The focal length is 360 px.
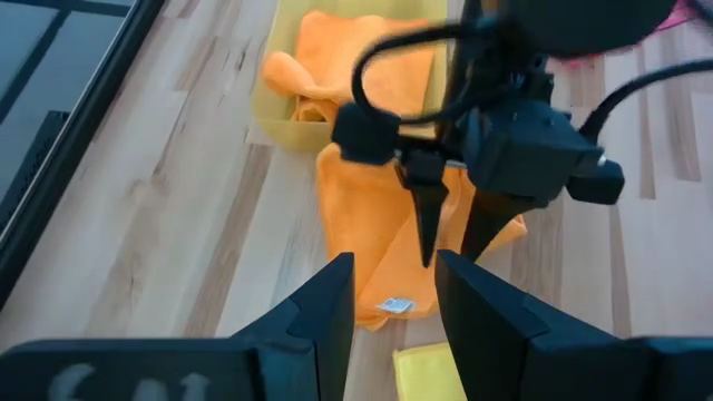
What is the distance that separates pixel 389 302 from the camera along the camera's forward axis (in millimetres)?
319

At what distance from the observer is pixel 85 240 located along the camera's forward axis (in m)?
0.381

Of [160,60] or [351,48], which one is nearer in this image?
[351,48]

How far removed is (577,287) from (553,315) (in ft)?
1.034

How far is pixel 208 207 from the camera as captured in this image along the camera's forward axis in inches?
15.14

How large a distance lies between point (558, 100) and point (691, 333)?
0.830 feet

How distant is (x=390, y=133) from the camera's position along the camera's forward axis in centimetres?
21.2

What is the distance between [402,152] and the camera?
0.231m

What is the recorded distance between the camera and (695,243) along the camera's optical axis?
335mm

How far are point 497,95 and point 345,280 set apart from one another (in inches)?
6.39

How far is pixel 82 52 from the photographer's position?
1643 millimetres

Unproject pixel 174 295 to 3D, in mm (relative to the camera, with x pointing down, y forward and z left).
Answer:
(90, 353, 183)

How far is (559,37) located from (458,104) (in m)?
0.071

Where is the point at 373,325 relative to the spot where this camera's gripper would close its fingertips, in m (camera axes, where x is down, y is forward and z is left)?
(0.090, 0.215, -0.002)

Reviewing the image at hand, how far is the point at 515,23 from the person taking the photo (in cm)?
15.1

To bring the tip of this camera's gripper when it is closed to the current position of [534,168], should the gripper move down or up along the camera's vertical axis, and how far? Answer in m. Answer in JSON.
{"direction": "up", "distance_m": 0.036}

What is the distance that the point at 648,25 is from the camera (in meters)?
0.132

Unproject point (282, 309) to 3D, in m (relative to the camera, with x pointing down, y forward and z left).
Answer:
(0.020, 0.069, 0.015)

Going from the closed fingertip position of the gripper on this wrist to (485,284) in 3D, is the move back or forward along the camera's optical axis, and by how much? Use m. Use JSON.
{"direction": "back", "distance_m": 0.029}

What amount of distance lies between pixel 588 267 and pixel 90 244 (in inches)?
19.73

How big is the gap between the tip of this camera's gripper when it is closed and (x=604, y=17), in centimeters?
12.1

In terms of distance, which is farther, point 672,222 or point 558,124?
point 672,222

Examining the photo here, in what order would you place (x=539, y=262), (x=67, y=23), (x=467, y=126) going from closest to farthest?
(x=467, y=126) → (x=539, y=262) → (x=67, y=23)

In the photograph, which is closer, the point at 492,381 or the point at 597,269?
the point at 492,381

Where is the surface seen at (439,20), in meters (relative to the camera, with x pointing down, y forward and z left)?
(-0.230, 0.449, -0.099)

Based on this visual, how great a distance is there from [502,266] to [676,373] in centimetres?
32.5

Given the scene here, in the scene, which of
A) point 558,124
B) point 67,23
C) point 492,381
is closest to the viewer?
point 492,381
